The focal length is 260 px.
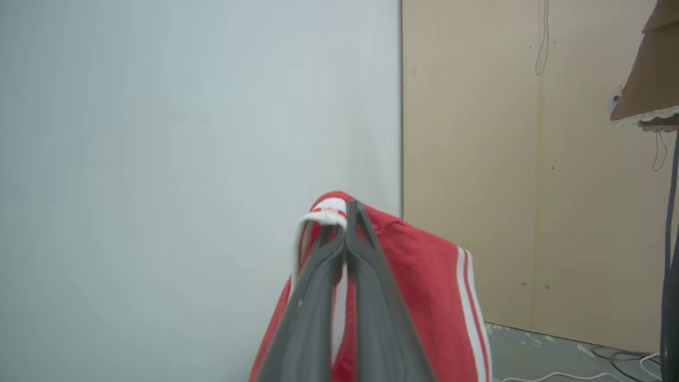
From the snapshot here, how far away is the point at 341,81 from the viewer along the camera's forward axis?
0.88 m

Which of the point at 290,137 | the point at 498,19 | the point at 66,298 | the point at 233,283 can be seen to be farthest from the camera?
the point at 498,19

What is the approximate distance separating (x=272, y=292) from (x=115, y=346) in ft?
1.13

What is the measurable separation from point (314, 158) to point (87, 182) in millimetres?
534

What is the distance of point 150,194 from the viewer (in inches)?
17.95

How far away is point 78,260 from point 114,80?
29.6 cm

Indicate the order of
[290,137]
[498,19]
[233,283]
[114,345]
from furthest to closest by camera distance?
[498,19] → [290,137] → [233,283] → [114,345]

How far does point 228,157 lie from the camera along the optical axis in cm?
57.4

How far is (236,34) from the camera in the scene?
58.0 cm

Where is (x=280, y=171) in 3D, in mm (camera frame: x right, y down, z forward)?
(-164, -82, 696)

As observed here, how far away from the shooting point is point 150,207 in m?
0.46

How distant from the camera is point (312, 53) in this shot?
2.537ft

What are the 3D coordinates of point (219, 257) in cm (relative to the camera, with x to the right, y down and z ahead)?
(-27.3, 12.6, 56.5)

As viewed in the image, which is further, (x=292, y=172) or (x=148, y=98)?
(x=292, y=172)

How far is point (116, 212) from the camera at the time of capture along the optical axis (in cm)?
41.4

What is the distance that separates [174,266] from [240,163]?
0.848ft

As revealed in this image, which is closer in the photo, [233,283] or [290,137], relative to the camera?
[233,283]

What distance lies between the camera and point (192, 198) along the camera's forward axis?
0.52m

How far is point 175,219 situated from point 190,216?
0.093 ft

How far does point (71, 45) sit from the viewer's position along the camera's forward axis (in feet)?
1.18

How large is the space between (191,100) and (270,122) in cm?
19.6

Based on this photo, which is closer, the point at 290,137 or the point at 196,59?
the point at 196,59

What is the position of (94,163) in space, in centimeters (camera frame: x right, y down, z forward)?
(-39.2, -5.9, 38.7)
